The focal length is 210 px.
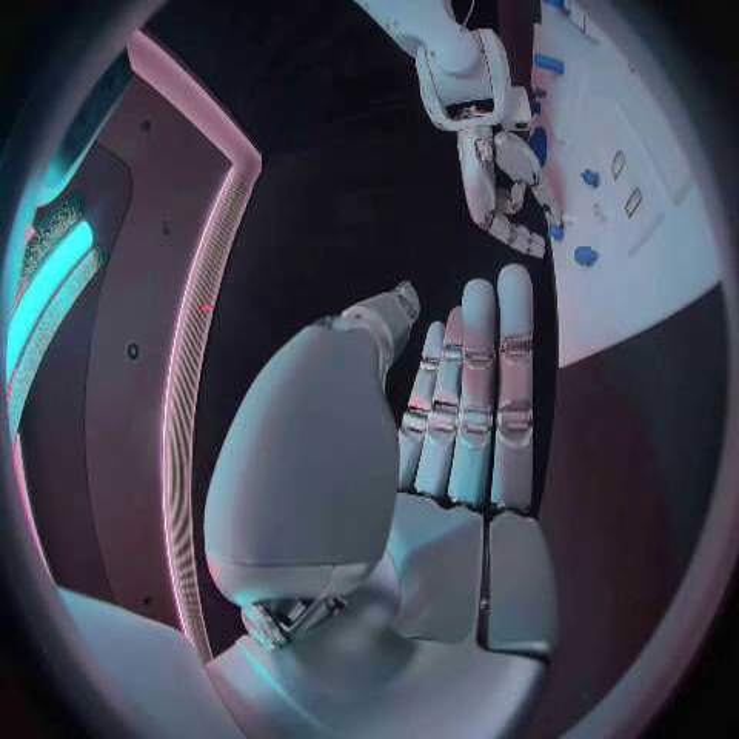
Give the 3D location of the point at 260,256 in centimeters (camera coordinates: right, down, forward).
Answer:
(-64.2, -52.1, 103.9)

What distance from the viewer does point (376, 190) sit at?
2.617 feet

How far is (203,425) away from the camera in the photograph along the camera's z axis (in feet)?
3.28

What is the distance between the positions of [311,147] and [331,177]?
46.8 cm

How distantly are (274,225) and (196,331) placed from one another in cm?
72.8

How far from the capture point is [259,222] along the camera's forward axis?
1134mm

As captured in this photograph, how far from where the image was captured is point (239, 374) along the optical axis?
92.6 centimetres

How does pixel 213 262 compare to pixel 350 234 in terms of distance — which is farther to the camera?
pixel 213 262

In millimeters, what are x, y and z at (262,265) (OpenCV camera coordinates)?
(-609, -461, 1013)

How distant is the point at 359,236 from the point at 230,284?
3.036 ft

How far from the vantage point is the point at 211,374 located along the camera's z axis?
103.0cm

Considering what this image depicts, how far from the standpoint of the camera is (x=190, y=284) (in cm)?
103.9

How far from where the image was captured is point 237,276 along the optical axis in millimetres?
1104

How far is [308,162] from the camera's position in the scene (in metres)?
1.06

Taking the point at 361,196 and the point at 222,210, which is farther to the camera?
the point at 222,210

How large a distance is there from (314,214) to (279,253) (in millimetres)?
243

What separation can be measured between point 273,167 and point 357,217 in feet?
3.74

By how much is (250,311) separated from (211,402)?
48.1cm

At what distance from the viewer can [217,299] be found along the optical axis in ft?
3.82

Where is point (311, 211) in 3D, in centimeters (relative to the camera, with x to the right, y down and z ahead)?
(-31.5, -64.9, 93.7)
